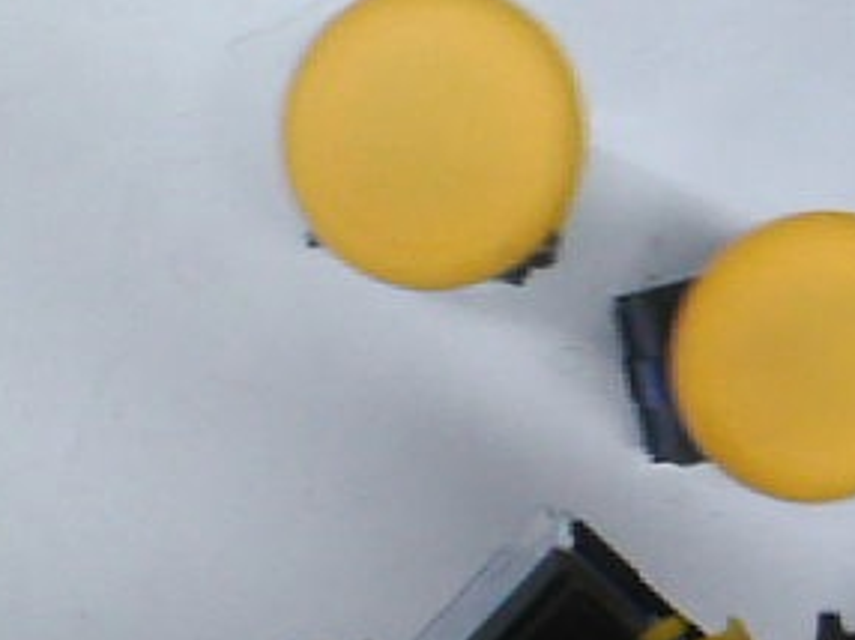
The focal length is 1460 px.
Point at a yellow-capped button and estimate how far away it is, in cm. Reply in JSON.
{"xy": [434, 115], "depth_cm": 17.8}
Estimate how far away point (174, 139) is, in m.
0.249
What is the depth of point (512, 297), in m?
0.256
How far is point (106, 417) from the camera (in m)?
0.251
